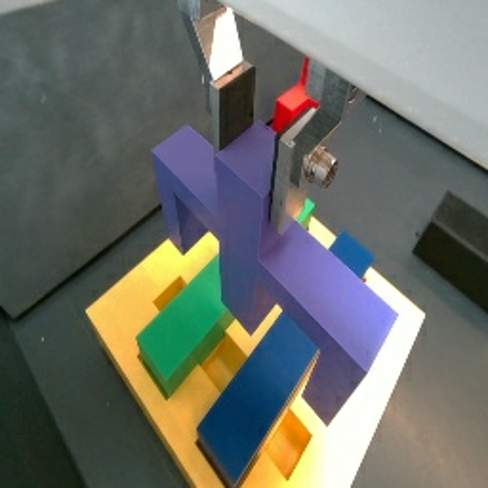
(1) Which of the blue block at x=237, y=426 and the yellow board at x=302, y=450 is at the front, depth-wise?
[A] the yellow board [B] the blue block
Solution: [B]
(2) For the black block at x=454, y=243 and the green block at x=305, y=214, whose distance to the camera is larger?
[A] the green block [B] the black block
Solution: [B]
